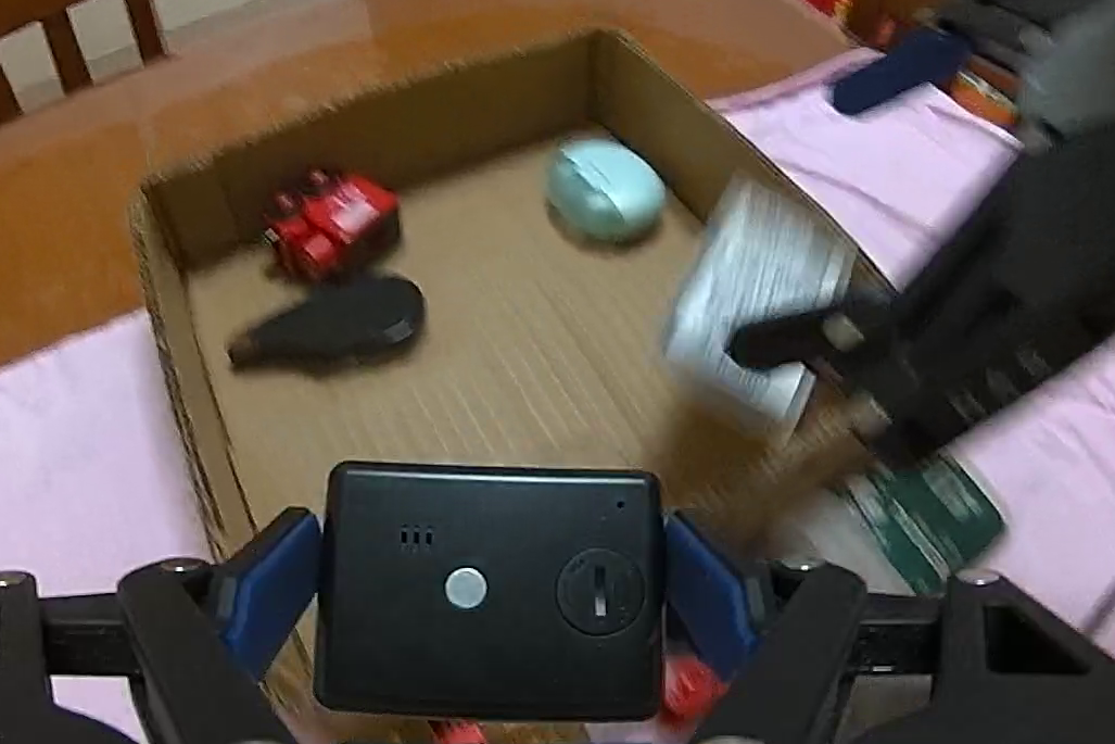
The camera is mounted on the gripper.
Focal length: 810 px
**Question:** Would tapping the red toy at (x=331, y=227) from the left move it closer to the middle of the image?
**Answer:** Yes.

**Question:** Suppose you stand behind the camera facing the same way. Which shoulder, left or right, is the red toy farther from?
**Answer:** Right.

